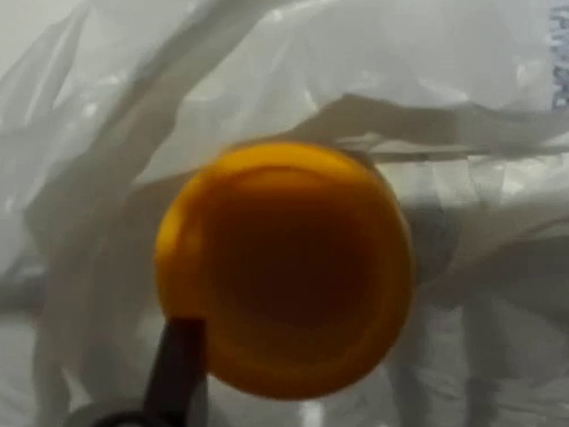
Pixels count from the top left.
A gripper closing on the yellow cup needs an opening of about 4.9 cm.
The camera sees the yellow cup at a depth of 15.8 cm.
